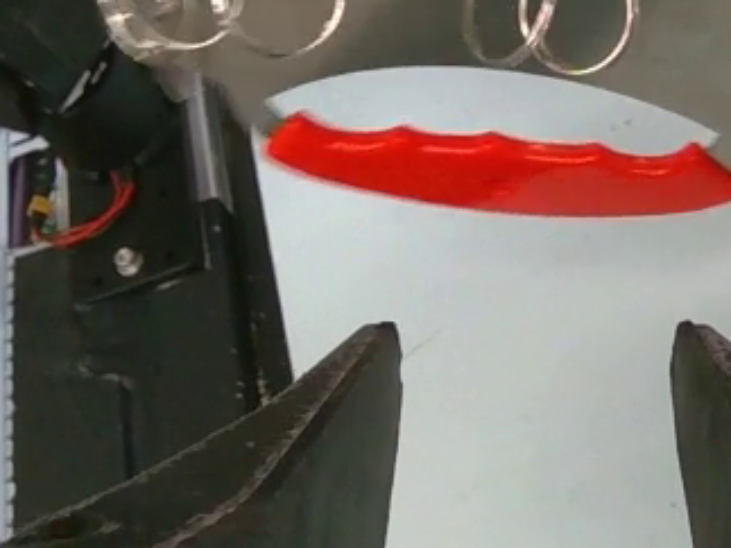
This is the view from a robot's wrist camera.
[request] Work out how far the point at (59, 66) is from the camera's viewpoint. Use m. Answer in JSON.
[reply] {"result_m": 0.47}
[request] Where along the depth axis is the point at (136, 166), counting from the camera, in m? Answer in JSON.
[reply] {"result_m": 0.55}
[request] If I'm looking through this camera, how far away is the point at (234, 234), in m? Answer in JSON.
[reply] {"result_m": 0.53}
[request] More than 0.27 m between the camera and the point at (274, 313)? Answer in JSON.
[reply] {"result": true}
